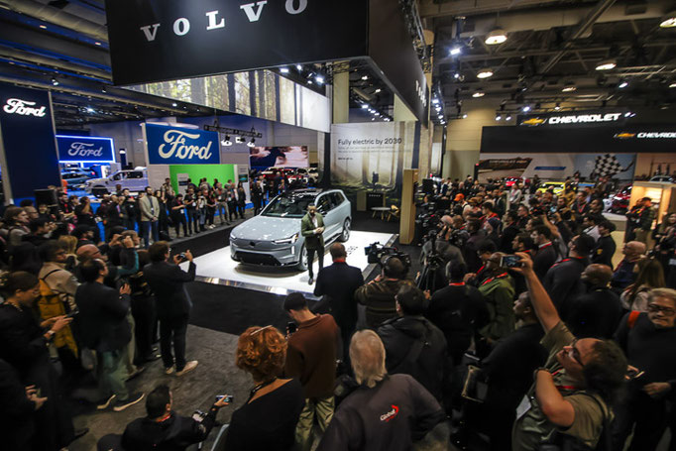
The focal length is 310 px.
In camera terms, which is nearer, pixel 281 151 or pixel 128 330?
pixel 128 330

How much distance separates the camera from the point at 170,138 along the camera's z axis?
11.6 metres

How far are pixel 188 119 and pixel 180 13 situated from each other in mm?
27871

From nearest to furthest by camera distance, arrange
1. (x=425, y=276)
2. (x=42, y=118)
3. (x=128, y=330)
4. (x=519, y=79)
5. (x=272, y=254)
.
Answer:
(x=128, y=330)
(x=425, y=276)
(x=272, y=254)
(x=42, y=118)
(x=519, y=79)

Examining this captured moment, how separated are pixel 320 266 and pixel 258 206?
25.8 feet

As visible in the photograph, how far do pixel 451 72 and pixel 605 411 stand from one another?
13829 mm

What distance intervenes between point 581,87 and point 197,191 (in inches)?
726

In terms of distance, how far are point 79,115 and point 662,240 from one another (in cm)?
3360

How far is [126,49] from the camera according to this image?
253 centimetres

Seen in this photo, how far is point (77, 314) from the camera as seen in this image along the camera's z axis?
285 cm

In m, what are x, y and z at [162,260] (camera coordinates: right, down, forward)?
(-1.77, 0.35, 3.08)

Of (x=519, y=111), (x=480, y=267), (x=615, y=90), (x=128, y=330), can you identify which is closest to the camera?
(x=128, y=330)

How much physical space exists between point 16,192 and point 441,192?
14571mm

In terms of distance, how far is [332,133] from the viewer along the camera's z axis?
44.0 ft

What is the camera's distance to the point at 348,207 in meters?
8.66

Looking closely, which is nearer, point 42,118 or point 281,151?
point 42,118

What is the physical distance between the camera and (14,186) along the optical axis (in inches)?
322

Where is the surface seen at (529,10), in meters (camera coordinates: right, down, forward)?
(5.31, -5.96, 8.50)

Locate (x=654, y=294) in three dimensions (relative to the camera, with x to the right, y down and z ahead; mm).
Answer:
(2165, 474, 2098)

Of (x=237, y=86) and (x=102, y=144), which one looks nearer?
(x=237, y=86)

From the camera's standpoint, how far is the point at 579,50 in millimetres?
9914

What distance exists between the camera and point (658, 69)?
1125 centimetres

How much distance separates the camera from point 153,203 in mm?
8078
